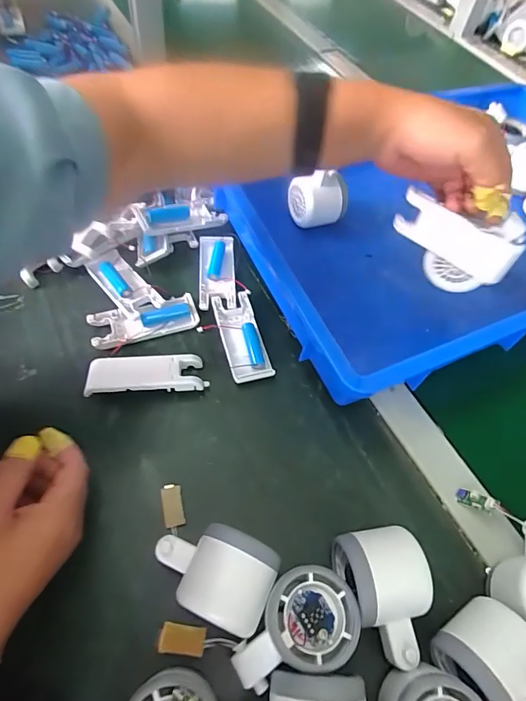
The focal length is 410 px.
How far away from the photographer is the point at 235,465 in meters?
0.361

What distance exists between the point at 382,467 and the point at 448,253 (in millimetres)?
197

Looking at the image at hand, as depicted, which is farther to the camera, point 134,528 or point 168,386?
point 168,386

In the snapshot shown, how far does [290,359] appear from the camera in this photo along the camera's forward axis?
1.397 feet

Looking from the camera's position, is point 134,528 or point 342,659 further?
point 134,528

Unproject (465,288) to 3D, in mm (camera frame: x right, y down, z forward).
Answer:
(190, -58, 390)

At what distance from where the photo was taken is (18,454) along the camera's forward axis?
0.937 feet

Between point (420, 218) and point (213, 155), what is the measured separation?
0.604ft

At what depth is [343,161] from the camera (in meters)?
0.328

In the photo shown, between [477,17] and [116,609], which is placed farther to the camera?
[477,17]

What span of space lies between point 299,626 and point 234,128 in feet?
1.120

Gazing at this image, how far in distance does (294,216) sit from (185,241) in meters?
0.134

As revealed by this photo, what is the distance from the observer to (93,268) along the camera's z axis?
455 mm

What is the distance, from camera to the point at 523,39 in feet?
2.694

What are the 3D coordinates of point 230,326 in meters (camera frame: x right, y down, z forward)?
(-0.034, -0.025, 0.436)

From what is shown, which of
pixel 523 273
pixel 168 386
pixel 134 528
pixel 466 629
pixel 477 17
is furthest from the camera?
pixel 477 17

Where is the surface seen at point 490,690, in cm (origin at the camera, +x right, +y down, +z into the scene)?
(14.0, 20.9, 25.5)

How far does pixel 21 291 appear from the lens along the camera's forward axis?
0.442m

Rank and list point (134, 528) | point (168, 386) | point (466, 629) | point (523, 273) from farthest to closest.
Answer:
point (523, 273) > point (168, 386) > point (134, 528) > point (466, 629)

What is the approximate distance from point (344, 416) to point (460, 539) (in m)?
0.138

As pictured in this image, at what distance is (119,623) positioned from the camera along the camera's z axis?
11.29 inches

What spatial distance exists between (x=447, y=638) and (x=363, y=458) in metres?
0.140

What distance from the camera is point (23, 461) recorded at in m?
0.285
